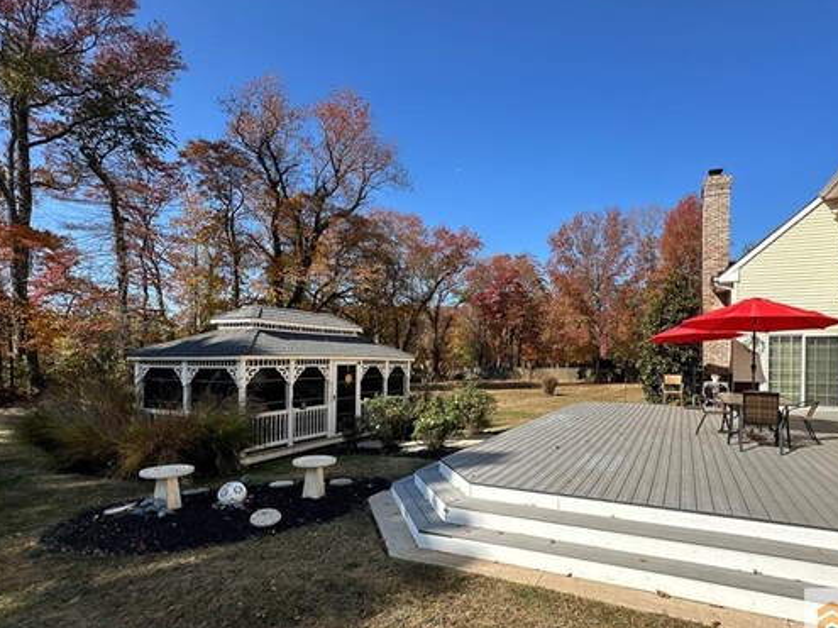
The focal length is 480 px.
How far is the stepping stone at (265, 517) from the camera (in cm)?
555.1
